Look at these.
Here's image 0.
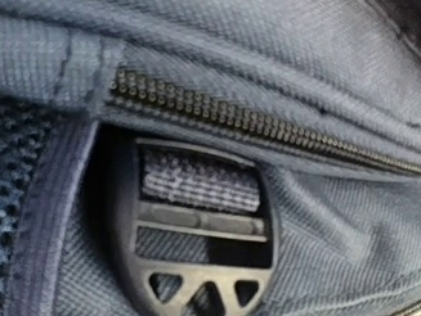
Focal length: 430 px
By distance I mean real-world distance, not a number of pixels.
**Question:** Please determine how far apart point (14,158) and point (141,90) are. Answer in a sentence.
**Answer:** The actual distance between point (14,158) and point (141,90) is close to 23 mm.

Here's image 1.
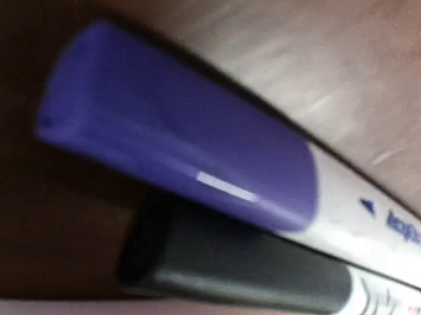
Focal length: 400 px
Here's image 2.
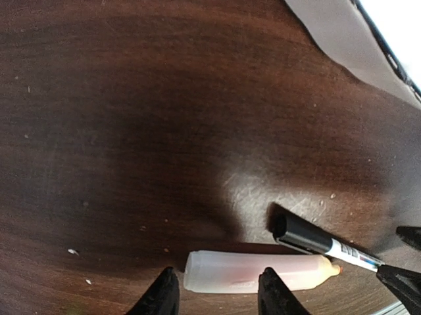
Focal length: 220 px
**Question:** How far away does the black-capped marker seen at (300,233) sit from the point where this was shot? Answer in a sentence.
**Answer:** The depth of the black-capped marker seen at (300,233) is 102 mm.

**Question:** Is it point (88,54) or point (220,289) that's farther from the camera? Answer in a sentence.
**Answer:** Seen from the camera, of point (88,54) and point (220,289) the further one is point (220,289).

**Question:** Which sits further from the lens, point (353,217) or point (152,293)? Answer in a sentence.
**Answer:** From the camera's viewpoint, the farther of point (152,293) and point (353,217) is point (353,217).

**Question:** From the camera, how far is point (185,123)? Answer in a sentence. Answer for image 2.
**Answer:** Judging by eye, point (185,123) is 85 mm from the camera.

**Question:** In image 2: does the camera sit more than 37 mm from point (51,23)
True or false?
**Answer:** True

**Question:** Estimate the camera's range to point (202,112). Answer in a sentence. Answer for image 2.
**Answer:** Looking through the camera, point (202,112) is about 84 mm away.

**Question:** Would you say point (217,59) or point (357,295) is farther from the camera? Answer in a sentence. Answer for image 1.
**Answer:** Of the two, point (217,59) and point (357,295), the farther is point (357,295).

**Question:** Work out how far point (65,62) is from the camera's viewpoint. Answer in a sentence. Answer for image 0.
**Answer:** The camera is separated from point (65,62) by 55 mm.

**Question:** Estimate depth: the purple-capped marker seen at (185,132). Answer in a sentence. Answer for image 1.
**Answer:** The estimated depth of the purple-capped marker seen at (185,132) from the camera is 38 mm.

